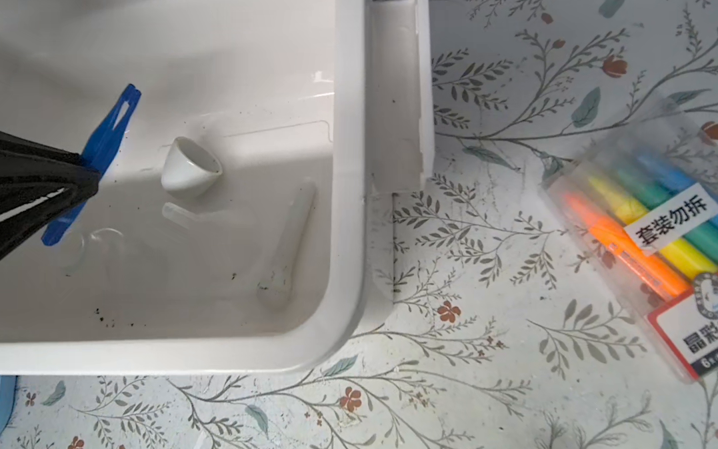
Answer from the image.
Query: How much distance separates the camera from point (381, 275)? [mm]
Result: The camera is 322mm from point (381, 275).
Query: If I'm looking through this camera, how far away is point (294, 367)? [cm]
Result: I'd estimate 15.5cm.
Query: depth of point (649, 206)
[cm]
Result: The camera is 27.6cm from point (649, 206).
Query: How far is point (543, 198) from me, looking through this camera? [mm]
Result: Roughly 312mm from the viewpoint.
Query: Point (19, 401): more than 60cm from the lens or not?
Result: No.
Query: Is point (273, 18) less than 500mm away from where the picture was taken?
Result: Yes.
